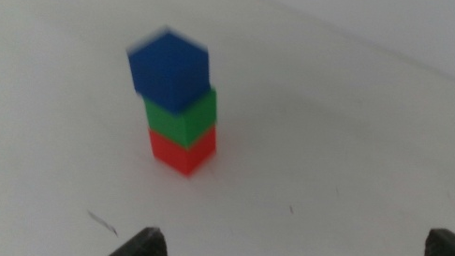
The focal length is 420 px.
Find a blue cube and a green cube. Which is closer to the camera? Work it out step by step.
Blue cube: at (168, 64), depth: about 36.8 cm
Green cube: at (182, 128), depth: about 40.9 cm
Depths: 36.8 < 40.9
Closer to the camera: blue cube
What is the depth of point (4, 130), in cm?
47.7
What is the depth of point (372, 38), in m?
0.669
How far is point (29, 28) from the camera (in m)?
0.586
